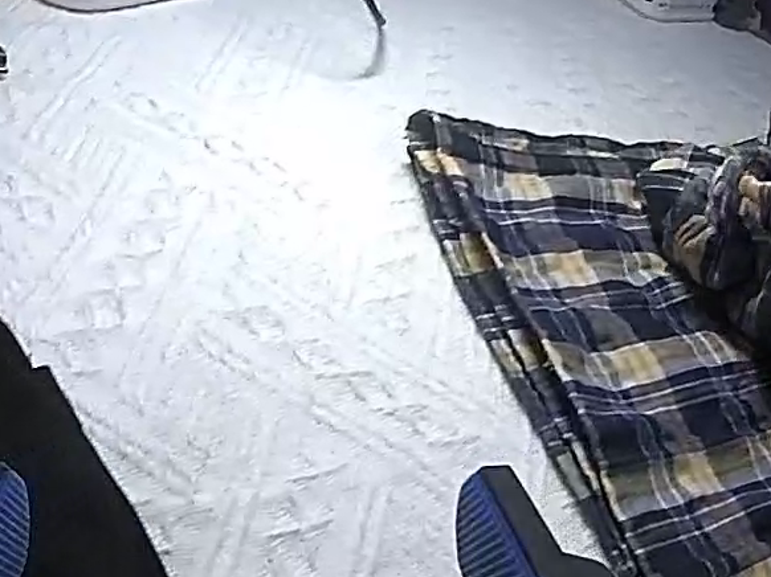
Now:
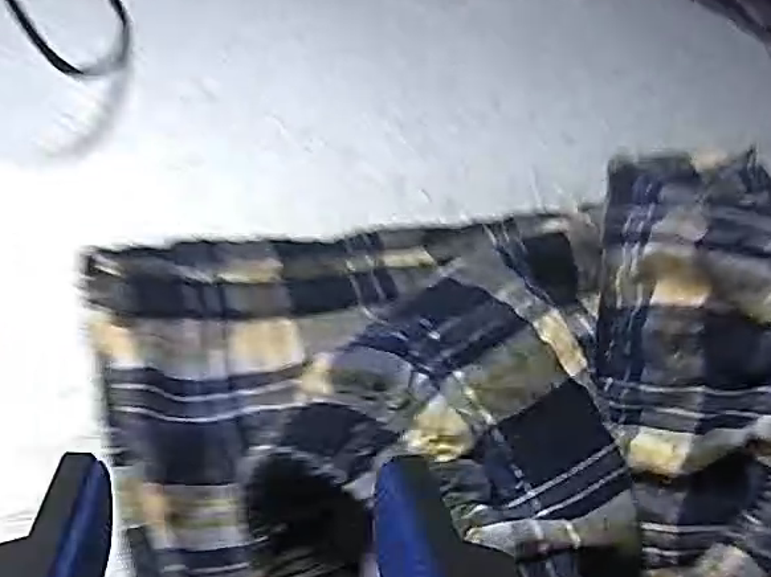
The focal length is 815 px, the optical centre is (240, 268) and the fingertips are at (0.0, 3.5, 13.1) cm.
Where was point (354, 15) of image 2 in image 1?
[524, 21]
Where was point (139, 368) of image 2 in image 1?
[463, 178]
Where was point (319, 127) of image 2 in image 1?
[520, 86]
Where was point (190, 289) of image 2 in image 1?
[480, 146]
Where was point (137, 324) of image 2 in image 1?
[453, 158]
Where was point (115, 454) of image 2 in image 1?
[448, 232]
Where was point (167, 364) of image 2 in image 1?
[474, 184]
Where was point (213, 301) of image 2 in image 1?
[493, 156]
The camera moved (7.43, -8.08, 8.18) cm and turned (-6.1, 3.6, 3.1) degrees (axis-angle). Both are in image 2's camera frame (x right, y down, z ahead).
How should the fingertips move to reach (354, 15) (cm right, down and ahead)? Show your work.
In image 1: (524, 21)
Lens distortion: too large to triangulate
Depth by eye ≈ 32.0 cm
Right of the camera ≈ 4.6 cm
Down from the camera ≈ -10.4 cm
From the fingertips = (right, down, depth) - fingertips = (4.6, -10.4, 32.0) - (0.0, 3.5, 13.1) = (4.6, -13.9, 18.9) cm
Between the fingers? no
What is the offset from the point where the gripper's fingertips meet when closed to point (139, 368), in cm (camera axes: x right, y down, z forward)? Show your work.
In image 1: (463, 178)
Lens distortion: small
Corrected for the turn = (463, 178) rotated by (6.1, -3.6, -3.1) degrees = (405, 80)
Parallax in y = 80 - 368 = -288 px
Pixels from centre = 80 - 268 = -188 px
Depth = (focal length × move down - pixels from centre × move ahead) / parallax = (815 × (-8.08) - (-188) × 8.18) / (-288) = (-6585.2 - (-1537.84)) / (-288) = -5047.36 / (-288) = 17.5 cm
Right of the camera = (x - centre x) × depth / focal length = (139 - 240) × 17.5 / 815 = -2.2 cm
Down from the camera = (y - centre y) × depth / focal length = (368 - 268) × 17.5 / 815 = 2.1 cm
From the fingertips = (right, down, depth) - fingertips = (-2.2, 2.1, 17.5) - (0.0, 3.5, 13.1) = (-2.2, -1.4, 4.4) cm
Between the fingers? no
